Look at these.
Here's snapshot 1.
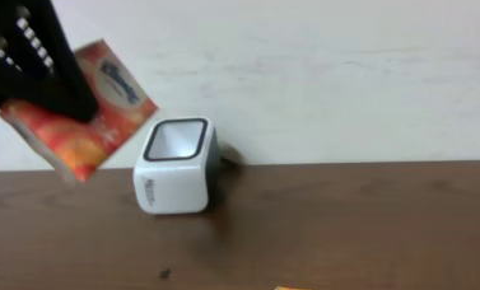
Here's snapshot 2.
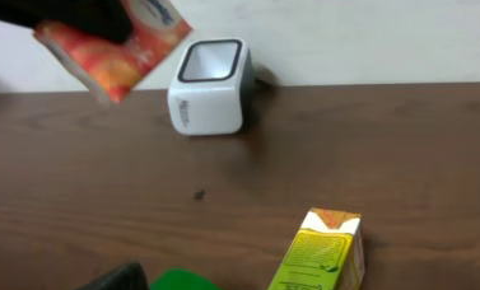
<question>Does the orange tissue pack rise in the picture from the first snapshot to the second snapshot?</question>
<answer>yes</answer>
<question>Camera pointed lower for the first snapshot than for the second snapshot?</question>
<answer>no</answer>
